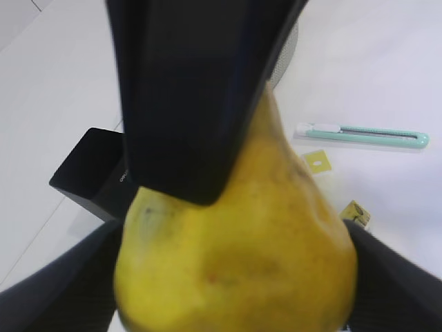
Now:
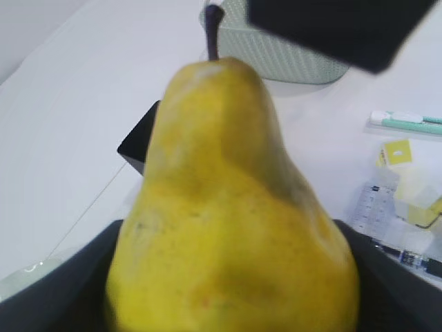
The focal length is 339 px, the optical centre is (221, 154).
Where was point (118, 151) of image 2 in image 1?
[50, 183]
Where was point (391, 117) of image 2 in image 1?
[313, 128]
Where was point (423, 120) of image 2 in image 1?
[341, 129]
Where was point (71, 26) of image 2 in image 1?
[13, 51]
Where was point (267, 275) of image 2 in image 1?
moved
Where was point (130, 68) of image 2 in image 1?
[73, 92]
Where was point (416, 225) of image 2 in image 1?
hidden
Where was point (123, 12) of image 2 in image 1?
[66, 34]
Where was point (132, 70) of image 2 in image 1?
[75, 94]
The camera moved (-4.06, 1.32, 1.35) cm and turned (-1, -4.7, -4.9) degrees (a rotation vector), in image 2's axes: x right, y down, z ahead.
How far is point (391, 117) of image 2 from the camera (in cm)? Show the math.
In image 1: (313, 128)
Lens distortion: small
Without the rotation = (313, 128) rotated by (1, 4.7, 4.9) degrees = (346, 131)
Shift in x = 346 - 391 = -45 px
Pixels from centre = 346 - 221 = 125 px
Depth = (focal length * move right - pixels from centre * move ahead) / shift = (339 * (-4.06) - 125 * 1.35) / (-45) = (-1376.34 - 168.75) / (-45) = -1545.09 / (-45) = 34.3 cm
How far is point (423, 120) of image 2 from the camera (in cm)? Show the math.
In image 1: (341, 129)
Lens distortion: small
Without the rotation = (341, 129) rotated by (1, 4.7, 4.9) degrees = (375, 134)
Shift in x = 375 - 423 = -48 px
Pixels from centre = 375 - 221 = 154 px
Depth = (focal length * move right - pixels from centre * move ahead) / shift = (339 * (-4.06) - 154 * 1.35) / (-48) = (-1376.34 - 207.9) / (-48) = -1584.24 / (-48) = 33.0 cm
